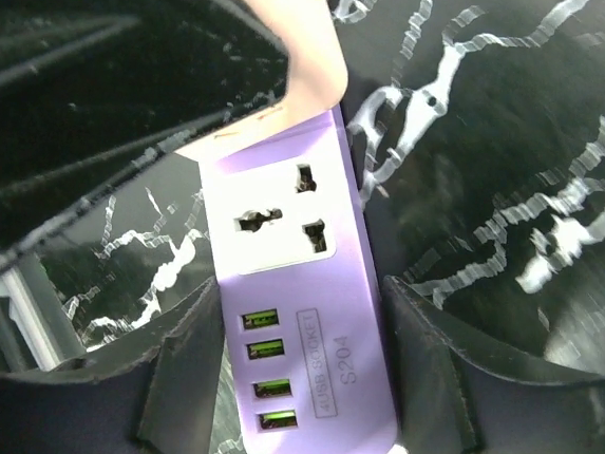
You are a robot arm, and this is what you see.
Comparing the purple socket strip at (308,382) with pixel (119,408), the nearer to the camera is pixel (119,408).
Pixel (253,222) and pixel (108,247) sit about 115 millimetres from each other.
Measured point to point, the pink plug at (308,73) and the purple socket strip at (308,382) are 87 millimetres apart.
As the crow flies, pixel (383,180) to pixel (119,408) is 122 millimetres.
